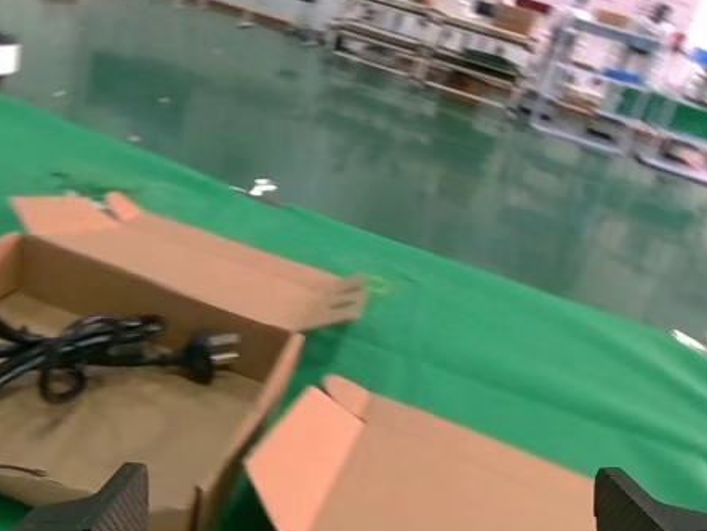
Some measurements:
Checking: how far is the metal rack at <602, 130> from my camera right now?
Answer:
The camera is separated from the metal rack at <602, 130> by 592.1 cm.
